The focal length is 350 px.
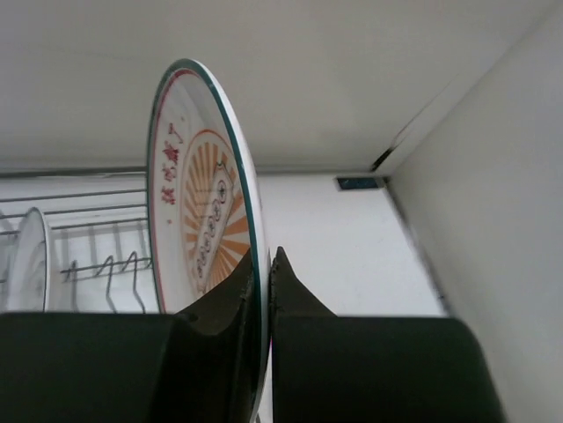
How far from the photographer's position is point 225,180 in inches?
6.91

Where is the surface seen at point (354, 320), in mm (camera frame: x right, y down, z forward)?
(7, 10, 34)

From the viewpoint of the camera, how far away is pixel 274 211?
596 mm

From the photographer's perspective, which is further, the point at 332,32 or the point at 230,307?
the point at 332,32

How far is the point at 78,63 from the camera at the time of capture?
38.1cm

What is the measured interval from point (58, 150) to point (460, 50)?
614 millimetres

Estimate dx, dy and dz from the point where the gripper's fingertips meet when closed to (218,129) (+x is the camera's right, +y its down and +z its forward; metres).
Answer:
(-0.025, -0.059, 0.020)

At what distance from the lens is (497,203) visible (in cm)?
60.0

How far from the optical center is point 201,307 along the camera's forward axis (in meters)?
0.084

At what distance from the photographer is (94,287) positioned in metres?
0.435

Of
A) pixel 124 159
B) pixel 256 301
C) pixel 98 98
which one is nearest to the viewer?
pixel 256 301

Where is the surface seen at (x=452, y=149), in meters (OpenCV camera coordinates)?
(0.335, -0.132, 0.671)

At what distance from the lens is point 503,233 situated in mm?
594

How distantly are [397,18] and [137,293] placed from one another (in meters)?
0.494

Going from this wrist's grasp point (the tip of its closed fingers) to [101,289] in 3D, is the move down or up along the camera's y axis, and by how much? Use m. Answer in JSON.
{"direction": "down", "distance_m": 0.076}

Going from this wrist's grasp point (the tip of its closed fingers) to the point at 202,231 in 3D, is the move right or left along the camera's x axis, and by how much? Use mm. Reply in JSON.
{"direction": "left", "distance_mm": 41}

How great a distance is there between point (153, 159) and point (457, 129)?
0.616 metres

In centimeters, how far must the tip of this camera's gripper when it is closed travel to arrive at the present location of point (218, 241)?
5.0

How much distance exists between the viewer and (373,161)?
2.428 ft

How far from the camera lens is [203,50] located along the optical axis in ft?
1.344

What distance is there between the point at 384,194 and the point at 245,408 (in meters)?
0.671

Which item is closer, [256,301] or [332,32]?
[256,301]

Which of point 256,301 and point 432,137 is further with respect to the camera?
point 432,137

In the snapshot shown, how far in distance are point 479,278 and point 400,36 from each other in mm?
451

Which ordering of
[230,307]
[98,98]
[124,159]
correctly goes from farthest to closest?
[124,159] → [98,98] → [230,307]

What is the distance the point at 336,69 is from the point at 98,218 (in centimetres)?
39.9

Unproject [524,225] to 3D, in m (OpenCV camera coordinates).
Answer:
(0.401, 0.014, 0.562)
